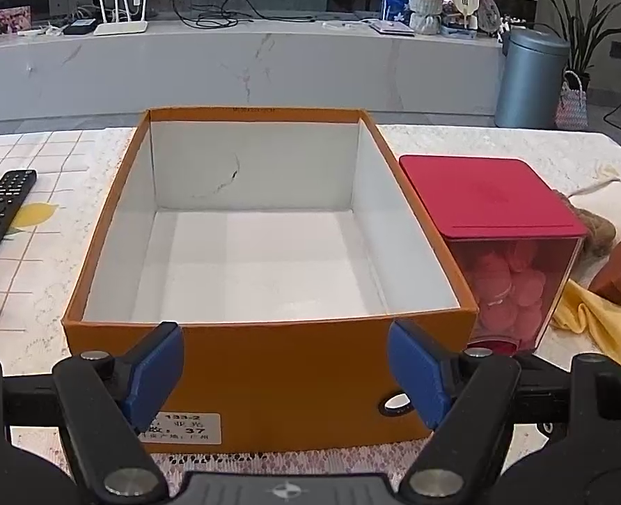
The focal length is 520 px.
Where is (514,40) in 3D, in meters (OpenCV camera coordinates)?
(0.788, -0.788, 1.752)

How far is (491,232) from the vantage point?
1.054ft

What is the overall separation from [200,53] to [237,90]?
0.660 ft

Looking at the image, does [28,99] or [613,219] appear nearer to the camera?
[613,219]

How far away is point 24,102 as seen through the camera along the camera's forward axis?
171.6 cm

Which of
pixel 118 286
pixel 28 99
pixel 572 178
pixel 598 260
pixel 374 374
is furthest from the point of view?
pixel 28 99

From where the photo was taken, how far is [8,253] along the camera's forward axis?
451 mm

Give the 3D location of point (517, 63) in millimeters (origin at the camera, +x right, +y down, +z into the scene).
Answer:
(797, -700, 1777)

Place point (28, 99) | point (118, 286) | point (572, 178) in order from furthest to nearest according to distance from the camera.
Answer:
point (28, 99)
point (572, 178)
point (118, 286)

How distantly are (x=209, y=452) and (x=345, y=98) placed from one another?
1779mm

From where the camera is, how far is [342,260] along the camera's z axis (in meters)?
0.48

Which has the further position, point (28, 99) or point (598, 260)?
point (28, 99)

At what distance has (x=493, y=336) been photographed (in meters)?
0.38

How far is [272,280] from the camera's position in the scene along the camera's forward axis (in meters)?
0.46

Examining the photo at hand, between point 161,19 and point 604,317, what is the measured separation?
6.240ft

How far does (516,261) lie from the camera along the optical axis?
35.0 cm

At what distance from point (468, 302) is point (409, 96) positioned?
1822 mm

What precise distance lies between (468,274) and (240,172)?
0.26 metres

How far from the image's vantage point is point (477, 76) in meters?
1.94

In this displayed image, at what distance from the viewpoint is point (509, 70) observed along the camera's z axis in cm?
183.2

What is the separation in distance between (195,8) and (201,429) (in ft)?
6.37

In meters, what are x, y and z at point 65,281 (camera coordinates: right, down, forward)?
(-0.219, 0.029, 0.431)
